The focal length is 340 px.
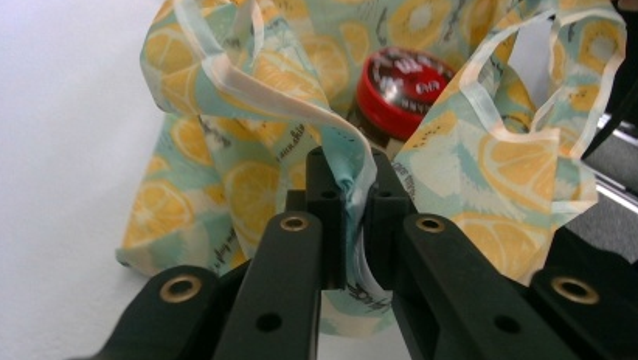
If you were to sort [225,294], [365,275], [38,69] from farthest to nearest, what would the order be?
[38,69]
[365,275]
[225,294]

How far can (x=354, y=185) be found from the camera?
0.093 meters

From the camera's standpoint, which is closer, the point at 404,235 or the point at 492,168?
the point at 404,235

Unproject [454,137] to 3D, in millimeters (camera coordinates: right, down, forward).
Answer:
(56, -18, 140)

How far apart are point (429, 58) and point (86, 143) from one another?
228 mm

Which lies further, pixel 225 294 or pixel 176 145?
pixel 176 145

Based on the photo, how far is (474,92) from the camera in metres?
0.151

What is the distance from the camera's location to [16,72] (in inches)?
9.75

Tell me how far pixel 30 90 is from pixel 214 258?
7.59 inches

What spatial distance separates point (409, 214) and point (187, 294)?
0.054 metres

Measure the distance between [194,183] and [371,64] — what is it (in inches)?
4.99

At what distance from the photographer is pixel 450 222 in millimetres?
77

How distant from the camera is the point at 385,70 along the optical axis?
193 millimetres

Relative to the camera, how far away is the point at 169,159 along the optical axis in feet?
0.698

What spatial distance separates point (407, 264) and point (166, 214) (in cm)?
15.4

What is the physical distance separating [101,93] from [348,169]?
23.6 centimetres

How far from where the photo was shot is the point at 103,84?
25.5 cm

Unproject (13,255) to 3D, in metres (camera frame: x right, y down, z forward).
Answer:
(-0.160, 0.039, 0.175)

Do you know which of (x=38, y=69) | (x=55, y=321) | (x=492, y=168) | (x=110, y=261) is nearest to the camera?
(x=492, y=168)

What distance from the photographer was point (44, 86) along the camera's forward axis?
0.801 feet

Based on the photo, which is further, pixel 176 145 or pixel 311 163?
pixel 176 145

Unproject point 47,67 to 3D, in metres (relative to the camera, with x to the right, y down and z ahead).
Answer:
(-0.207, -0.086, 0.255)

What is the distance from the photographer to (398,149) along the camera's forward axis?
0.189m
